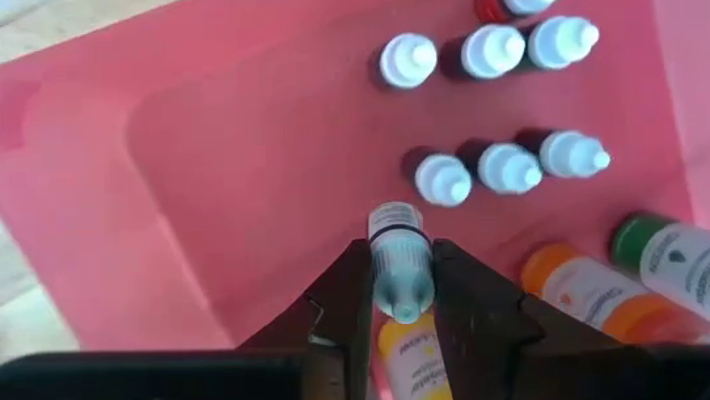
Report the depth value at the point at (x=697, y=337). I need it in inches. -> about 5.0 in
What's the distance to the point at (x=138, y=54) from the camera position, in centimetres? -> about 16.3 cm
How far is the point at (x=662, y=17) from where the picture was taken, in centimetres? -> about 18.5 cm
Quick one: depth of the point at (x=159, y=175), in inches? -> about 6.8 in
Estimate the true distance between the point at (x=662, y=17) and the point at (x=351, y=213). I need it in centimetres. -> about 16.6 cm
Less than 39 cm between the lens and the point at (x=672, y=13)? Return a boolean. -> true
